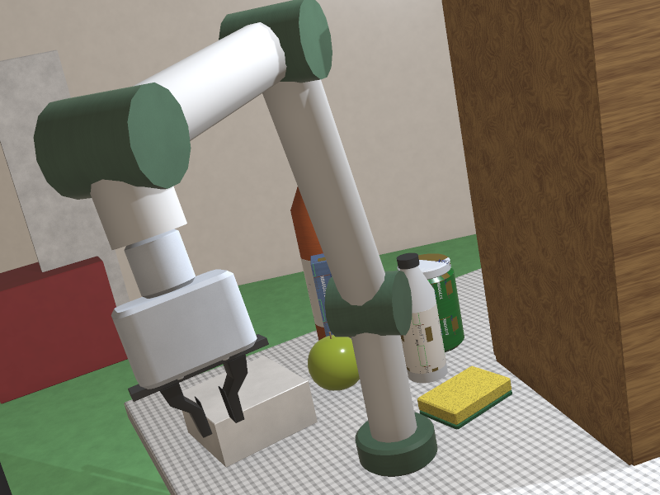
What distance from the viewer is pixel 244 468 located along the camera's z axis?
3.185 feet

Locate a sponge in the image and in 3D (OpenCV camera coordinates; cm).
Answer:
(464, 397), at (17.1, 18.9, 98.2)

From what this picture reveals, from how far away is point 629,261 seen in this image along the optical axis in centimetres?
76.2

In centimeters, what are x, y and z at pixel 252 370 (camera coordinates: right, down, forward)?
(-10.9, 17.3, 109.1)

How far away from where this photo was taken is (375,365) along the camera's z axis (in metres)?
0.868

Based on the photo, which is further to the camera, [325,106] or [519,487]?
[519,487]

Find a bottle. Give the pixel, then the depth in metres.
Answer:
(422, 327), 1.065 metres

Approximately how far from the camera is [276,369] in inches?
42.51

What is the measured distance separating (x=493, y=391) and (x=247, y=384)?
0.325 meters

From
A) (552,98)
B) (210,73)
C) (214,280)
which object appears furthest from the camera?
(552,98)

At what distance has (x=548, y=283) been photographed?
0.897 m

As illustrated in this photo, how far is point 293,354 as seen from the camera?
1.273 metres

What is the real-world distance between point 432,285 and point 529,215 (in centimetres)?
26.4

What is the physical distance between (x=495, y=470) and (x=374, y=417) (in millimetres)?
146

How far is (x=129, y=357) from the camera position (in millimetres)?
533

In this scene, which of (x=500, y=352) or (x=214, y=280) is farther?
(x=500, y=352)

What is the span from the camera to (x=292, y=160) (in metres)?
0.750

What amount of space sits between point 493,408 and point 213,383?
15.00 inches

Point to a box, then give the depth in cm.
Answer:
[263,407], 99.6 cm

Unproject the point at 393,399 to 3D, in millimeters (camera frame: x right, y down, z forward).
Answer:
(72, 173, 881)
